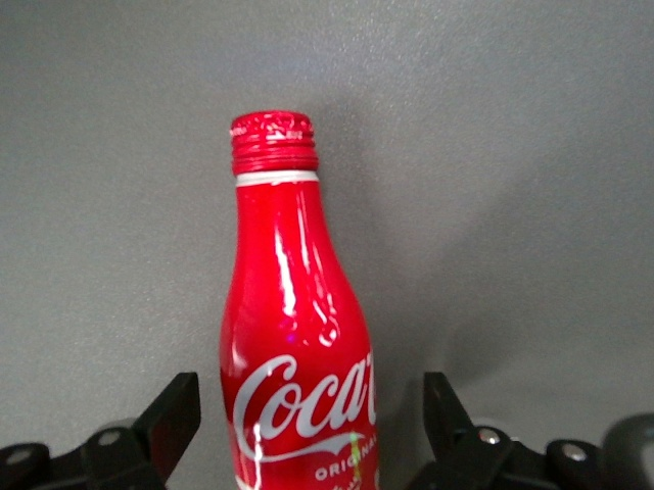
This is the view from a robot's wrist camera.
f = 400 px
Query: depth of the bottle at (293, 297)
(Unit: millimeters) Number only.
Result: 115
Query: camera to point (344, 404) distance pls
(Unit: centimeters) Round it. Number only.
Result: 11
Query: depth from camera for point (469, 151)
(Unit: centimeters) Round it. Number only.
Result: 15
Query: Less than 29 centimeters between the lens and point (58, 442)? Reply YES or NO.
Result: YES.
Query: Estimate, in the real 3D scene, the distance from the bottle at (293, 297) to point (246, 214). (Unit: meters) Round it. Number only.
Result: 0.03
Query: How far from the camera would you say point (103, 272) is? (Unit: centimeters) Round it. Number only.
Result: 16
